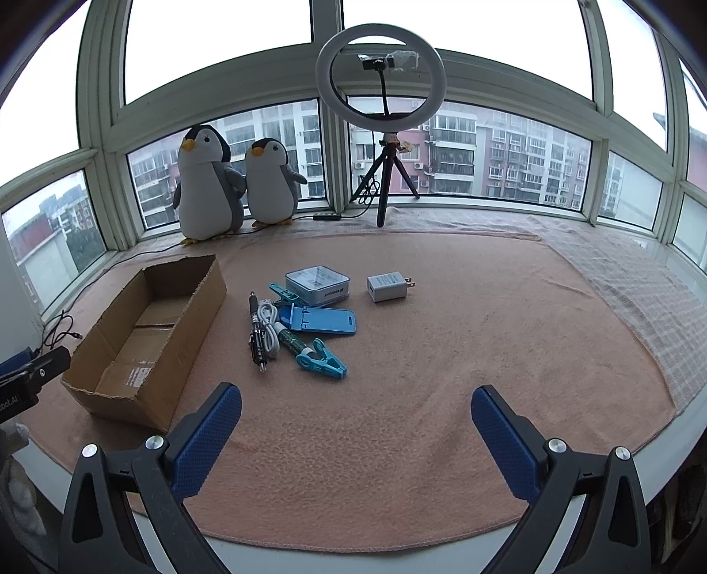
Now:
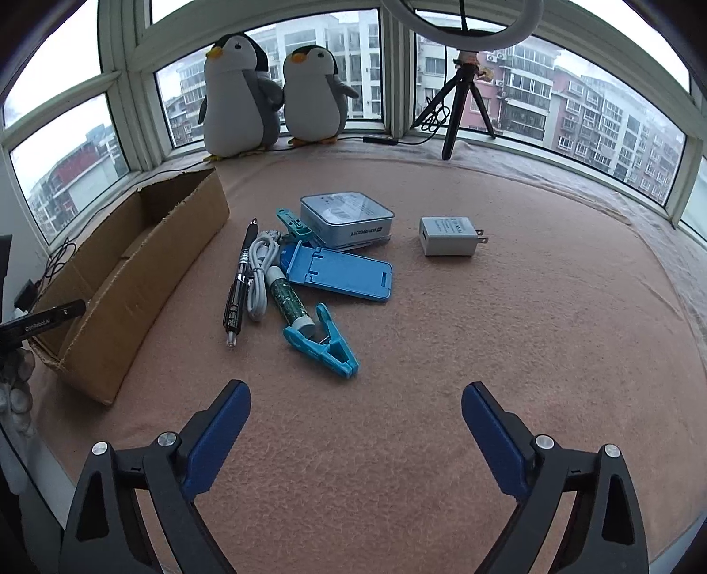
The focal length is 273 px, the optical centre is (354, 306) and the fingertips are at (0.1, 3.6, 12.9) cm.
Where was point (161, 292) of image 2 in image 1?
[194, 348]
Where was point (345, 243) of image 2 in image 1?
[321, 301]
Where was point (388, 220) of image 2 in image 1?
[346, 282]
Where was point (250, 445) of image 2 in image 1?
[290, 427]
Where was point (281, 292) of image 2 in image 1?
[288, 337]
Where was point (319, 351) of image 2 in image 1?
[322, 364]
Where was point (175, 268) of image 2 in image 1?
[201, 330]
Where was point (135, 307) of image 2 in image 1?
[182, 358]
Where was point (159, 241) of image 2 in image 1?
[192, 311]
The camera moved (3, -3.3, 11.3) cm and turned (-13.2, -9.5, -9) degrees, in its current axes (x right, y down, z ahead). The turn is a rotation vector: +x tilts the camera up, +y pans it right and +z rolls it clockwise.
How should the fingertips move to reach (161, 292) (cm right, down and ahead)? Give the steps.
In image 1: (194, 348)
Lens distortion: too large to triangulate
Estimated depth ≈ 19.8 cm
Right of the camera ≈ -17.2 cm
Down from the camera ≈ -1.2 cm
Offset = (right, down, depth) − fingertips = (-17.2, -1.2, 19.8) − (0.1, 3.6, 12.9) = (-17.3, -4.8, 6.9) cm
If I closed now, would that point be between the fingertips? no
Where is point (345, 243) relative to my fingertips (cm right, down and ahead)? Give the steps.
In image 1: (321, 301)
Lens distortion: small
With the camera's turn undone = (321, 301) rotated by (13.2, 9.5, 9) degrees = (372, 235)
Disparity in x = 372 − 345 = 27 px
Pixels from centre = 372 − 354 = 18 px
Depth = (focal length × move right − pixels from centre × move ahead) / disparity = (273 × 3 − 18 × 11.3) / 27 = (819 − 203.4) / 27 = 615.6 / 27 = 22.8 cm
Right of the camera = (x − centre x) × depth / focal length = (345 − 354) × 22.8 / 273 = -0.8 cm
Down from the camera = (y − centre y) × depth / focal length = (243 − 306) × 22.8 / 273 = -5.3 cm
Offset = (right, down, depth) − fingertips = (-0.8, -5.3, 22.8) − (0.1, 3.6, 12.9) = (-0.9, -8.9, 9.9) cm
If I closed now, would that point be between the fingertips? no
